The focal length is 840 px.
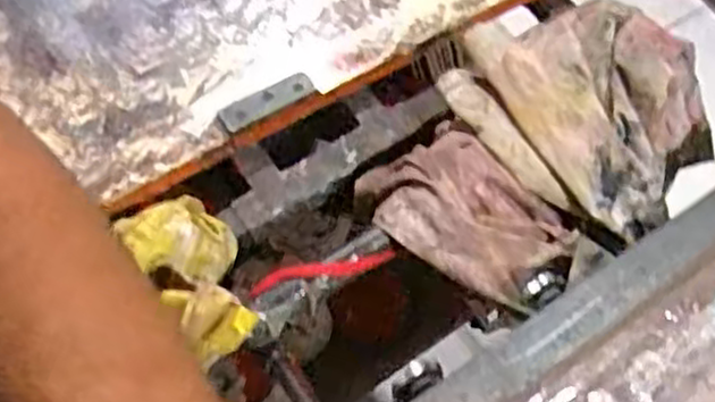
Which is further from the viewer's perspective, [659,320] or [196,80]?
[196,80]

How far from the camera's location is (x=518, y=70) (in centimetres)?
59.1

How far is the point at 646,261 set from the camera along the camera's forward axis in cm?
49.5

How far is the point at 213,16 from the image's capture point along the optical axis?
70.3 cm

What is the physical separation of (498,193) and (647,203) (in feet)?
0.33

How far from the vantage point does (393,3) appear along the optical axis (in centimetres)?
70.1

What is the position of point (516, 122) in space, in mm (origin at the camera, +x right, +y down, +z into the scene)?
(112, -55, 579)

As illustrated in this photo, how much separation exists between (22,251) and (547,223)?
0.35 m

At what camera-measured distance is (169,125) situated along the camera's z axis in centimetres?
66.3

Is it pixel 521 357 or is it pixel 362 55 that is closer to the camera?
pixel 521 357

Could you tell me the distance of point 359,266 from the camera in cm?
58.4

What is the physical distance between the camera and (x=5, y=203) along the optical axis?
31.8 centimetres

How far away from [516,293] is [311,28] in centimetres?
29.1

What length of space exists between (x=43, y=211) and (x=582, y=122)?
14.37 inches

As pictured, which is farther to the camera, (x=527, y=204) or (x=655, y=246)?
(x=527, y=204)

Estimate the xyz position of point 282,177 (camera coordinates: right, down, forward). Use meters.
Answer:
(-0.056, -0.017, 0.657)

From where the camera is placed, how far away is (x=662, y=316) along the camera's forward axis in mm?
454

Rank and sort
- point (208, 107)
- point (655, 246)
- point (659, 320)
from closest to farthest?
point (659, 320) → point (655, 246) → point (208, 107)

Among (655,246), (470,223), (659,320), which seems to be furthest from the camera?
(470,223)

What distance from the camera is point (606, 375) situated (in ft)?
1.45

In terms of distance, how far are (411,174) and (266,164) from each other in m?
0.13

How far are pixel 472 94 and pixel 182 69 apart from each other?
23.3 centimetres

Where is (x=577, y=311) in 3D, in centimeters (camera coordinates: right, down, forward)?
(12.9, 6.5, 48.0)
